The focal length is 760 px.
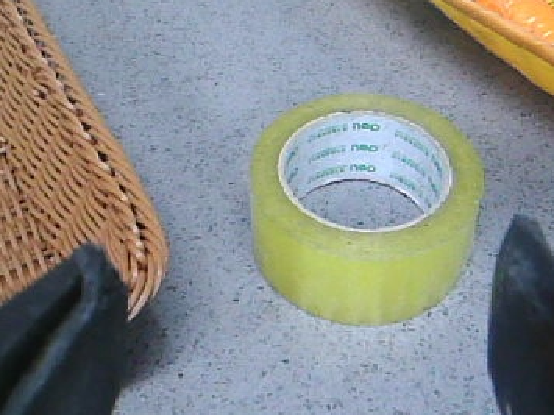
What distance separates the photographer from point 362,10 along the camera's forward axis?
20.87 inches

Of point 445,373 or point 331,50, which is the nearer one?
point 445,373

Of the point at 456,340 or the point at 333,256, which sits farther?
the point at 456,340

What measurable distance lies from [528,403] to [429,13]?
46.3 cm

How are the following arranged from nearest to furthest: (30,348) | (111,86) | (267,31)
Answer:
(30,348)
(111,86)
(267,31)

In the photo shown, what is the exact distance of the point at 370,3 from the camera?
53.6cm

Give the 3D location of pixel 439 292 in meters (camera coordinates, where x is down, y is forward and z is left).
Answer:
(0.039, 0.356, -0.075)

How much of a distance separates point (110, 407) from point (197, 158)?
0.33 m

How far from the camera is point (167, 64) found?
0.49 metres

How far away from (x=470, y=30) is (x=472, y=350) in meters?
0.20

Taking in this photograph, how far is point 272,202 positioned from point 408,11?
0.813ft

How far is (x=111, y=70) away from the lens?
1.606 ft

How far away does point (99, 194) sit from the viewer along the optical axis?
0.34m

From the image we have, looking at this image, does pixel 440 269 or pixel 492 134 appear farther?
pixel 492 134

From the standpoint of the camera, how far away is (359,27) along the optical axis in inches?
20.35

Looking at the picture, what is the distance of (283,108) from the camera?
46.2 cm

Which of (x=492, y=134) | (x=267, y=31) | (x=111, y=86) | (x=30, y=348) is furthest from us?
(x=267, y=31)

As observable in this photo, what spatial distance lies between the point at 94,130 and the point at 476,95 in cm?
23.7

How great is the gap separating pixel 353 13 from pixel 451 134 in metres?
0.19

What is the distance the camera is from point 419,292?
345mm

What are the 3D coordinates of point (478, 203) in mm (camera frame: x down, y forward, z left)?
(-2, 342, -91)

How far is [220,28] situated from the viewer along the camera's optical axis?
1.709ft

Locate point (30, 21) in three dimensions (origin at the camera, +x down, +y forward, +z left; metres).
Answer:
(-0.098, 0.406, 0.130)
